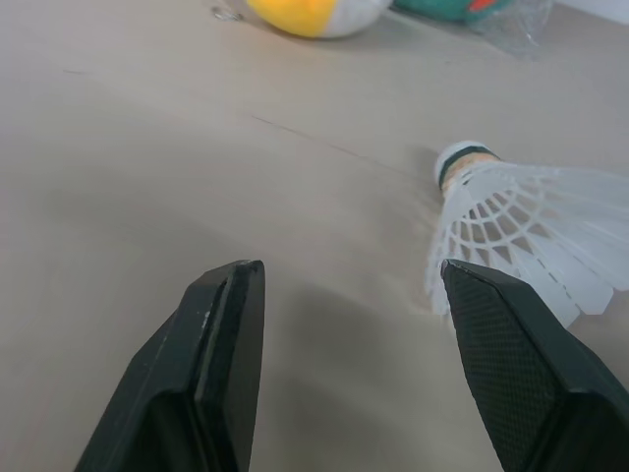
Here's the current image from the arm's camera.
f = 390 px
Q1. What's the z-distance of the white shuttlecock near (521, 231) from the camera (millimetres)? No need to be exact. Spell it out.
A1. one hundred forty-four millimetres

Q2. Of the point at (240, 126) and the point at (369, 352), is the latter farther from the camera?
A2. no

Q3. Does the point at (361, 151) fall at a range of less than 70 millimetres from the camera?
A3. no

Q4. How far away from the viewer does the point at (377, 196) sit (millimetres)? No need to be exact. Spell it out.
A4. one hundred forty-four millimetres

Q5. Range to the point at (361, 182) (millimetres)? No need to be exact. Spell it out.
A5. one hundred forty-seven millimetres

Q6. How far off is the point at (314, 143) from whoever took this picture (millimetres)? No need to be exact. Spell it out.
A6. one hundred fifty-eight millimetres

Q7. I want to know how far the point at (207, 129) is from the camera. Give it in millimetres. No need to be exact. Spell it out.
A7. one hundred forty-nine millimetres

